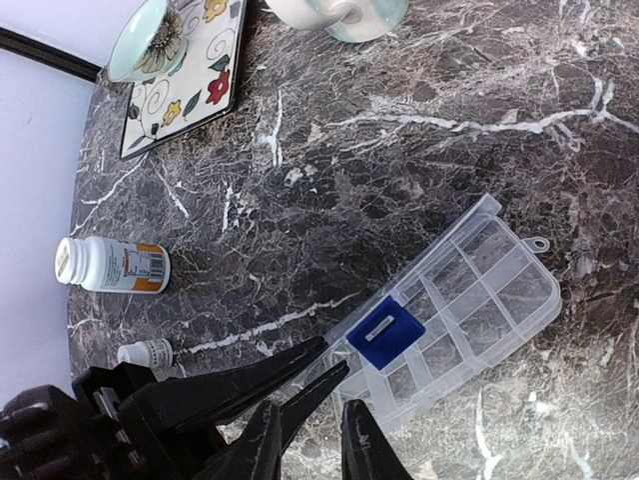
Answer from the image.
- measured fingertip distance to the floral tile @ [183, 99]: 34.6 cm
- tool tip to the small white bottle @ [98, 264]: 24.3 cm
